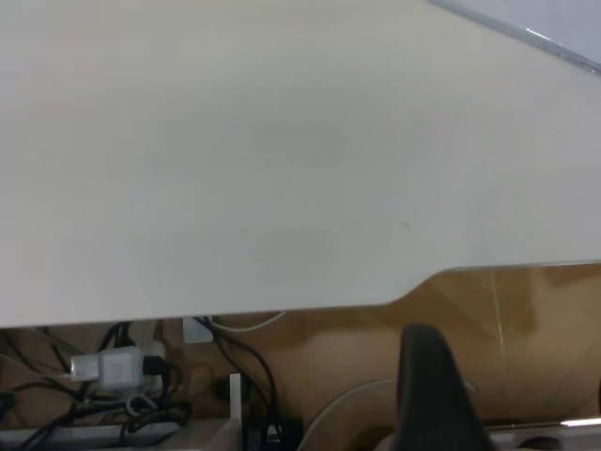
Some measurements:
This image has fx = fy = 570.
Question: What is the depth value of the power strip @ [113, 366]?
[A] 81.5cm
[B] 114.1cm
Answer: B

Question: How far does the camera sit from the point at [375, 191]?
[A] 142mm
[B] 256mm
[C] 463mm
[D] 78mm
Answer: C

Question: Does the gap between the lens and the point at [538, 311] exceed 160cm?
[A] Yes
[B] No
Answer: B

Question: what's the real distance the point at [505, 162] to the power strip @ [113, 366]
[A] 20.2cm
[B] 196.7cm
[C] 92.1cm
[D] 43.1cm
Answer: C

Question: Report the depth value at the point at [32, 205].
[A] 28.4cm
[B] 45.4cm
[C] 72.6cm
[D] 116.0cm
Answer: B

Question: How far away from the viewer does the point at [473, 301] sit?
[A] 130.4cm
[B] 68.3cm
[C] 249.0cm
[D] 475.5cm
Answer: A

